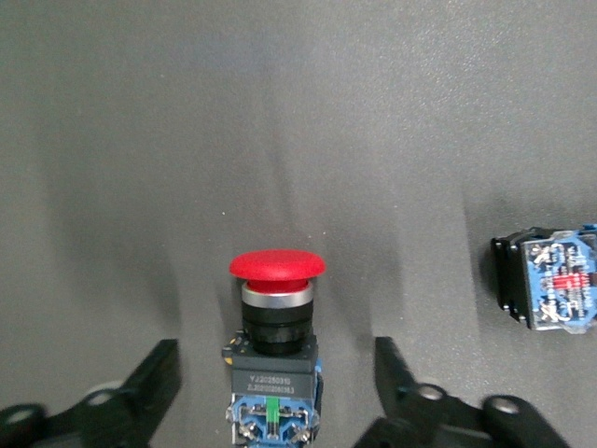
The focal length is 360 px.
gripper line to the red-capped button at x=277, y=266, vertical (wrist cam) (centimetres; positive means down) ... -5.0
